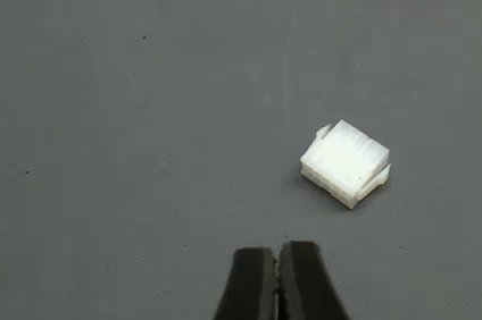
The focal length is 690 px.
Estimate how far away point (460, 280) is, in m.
0.238
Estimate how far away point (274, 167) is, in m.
0.269
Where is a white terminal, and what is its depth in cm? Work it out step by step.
Pixel: (347, 162)
Endpoints: (314, 142), (377, 184)
Span in pixels = √((377 - 314)² + (184 - 142)²) = 76 px
Physical span ≈ 2.8 cm
Distance from the camera = focal length × physical span / span in pixels = 690 × 2.8 / 76 = 25.4 cm
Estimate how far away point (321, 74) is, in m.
0.293
